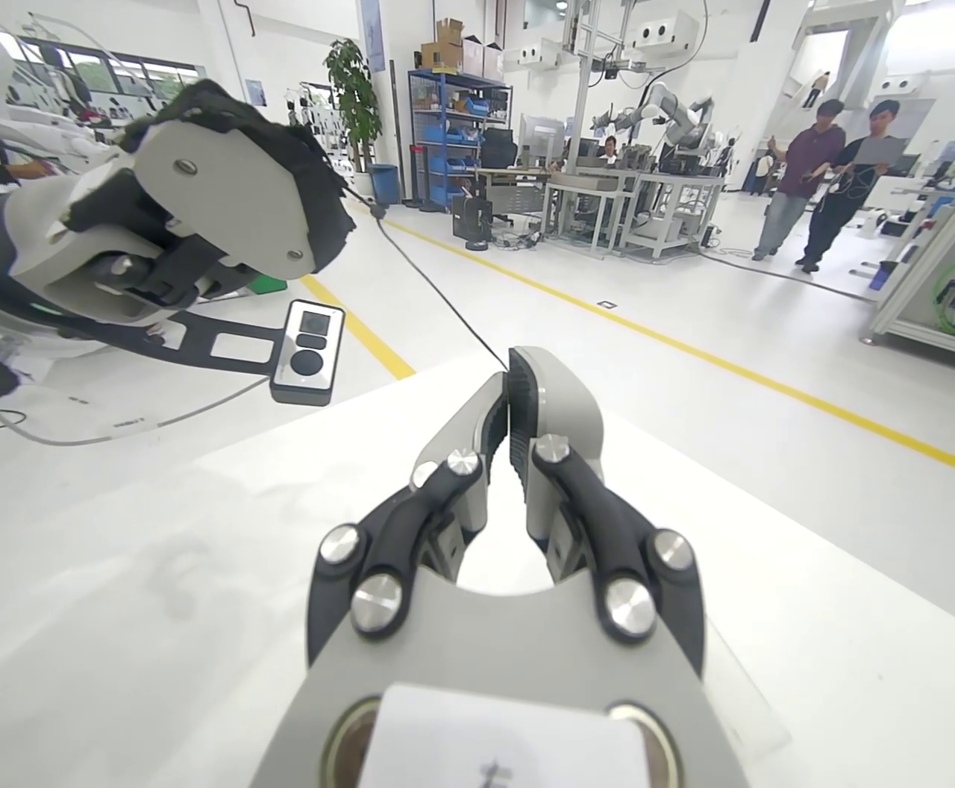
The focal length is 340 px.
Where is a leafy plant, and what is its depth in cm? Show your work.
Location: (349, 74)
Endpoints: (340, 109), (376, 98)
Apparent size = √((376 − 340)² + (109 − 98)²) = 38 px
Physical size ≈ 50.4 cm
Depth = focal length × physical size / apparent size = 340 × 50.4 / 38 = 450.9 cm
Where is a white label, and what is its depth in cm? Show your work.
Location: (433, 737)
Endpoints: (372, 736), (641, 736)
Apparent size = 641 − 372 = 269 px
Physical size ≈ 3.4 cm
Depth = focal length × physical size / apparent size = 340 × 3.4 / 269 = 4.3 cm
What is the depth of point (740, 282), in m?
3.132
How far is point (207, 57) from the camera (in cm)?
431.5
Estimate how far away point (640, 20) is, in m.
4.466
